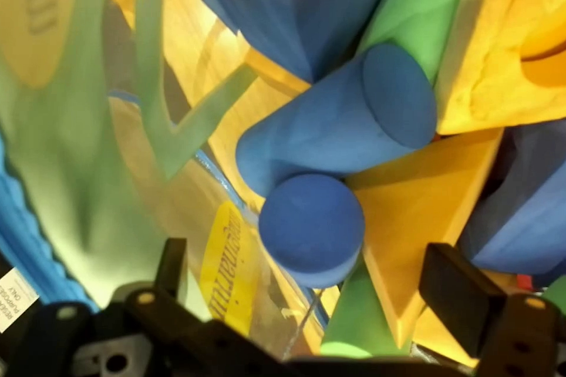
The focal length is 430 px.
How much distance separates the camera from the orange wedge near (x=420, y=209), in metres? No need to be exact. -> 0.19 metres
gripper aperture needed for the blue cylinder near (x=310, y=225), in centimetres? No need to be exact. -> 4 centimetres
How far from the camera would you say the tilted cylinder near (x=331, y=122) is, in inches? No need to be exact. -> 6 inches
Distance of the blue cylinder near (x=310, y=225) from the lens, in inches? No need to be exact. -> 7 inches
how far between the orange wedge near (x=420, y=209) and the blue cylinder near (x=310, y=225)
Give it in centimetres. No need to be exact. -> 5 centimetres
